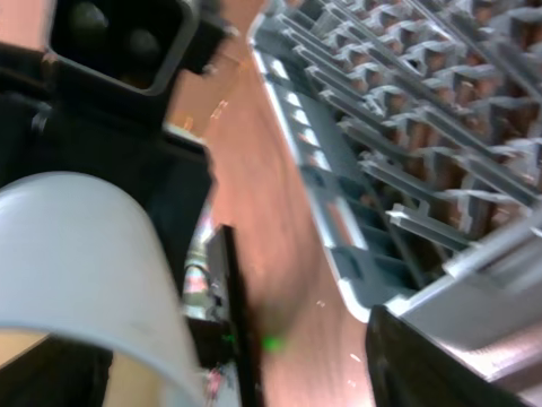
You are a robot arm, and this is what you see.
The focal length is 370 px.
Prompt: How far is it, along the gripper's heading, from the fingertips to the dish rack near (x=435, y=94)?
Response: 0.270 m

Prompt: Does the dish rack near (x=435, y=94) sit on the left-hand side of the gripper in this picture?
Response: No

